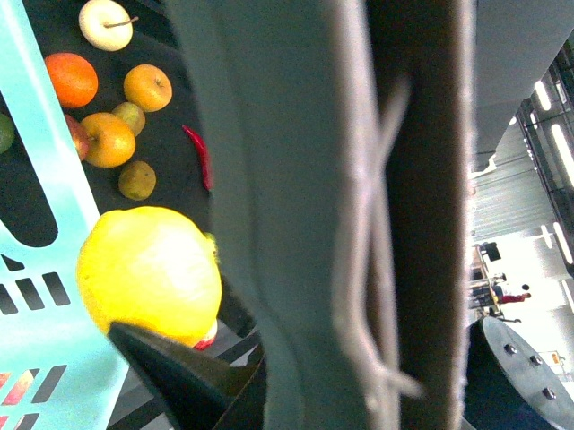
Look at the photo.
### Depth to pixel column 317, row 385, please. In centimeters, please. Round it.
Approximately 7 cm

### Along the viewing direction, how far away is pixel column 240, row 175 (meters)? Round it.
Approximately 0.06 m

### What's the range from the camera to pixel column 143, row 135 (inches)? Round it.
Approximately 26 in

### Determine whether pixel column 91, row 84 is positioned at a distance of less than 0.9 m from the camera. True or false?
True

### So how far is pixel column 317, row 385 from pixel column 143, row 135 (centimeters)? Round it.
Approximately 69 cm

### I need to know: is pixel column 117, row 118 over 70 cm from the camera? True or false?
False

